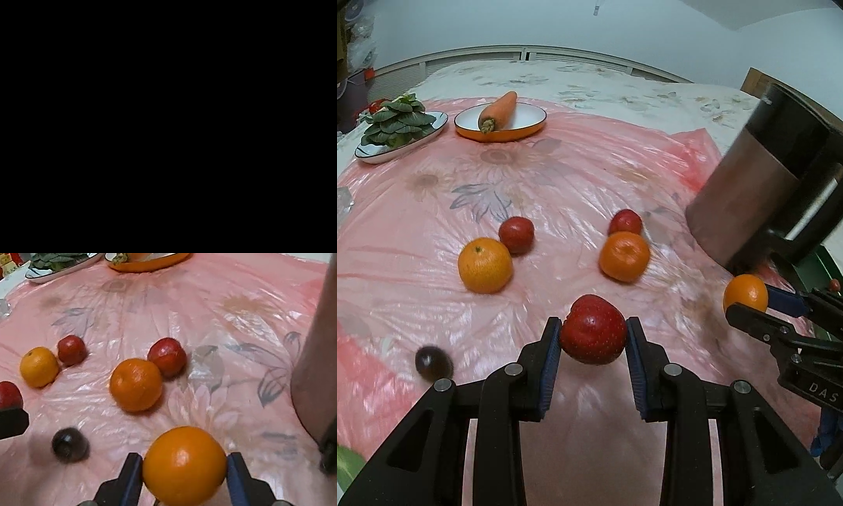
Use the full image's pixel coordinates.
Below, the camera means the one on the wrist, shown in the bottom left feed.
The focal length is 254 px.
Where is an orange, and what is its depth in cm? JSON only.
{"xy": [184, 467], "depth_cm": 10.3}
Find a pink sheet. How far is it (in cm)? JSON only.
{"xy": [233, 314], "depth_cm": 27.8}
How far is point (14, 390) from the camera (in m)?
0.145
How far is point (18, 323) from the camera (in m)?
0.316
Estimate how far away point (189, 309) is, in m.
0.290
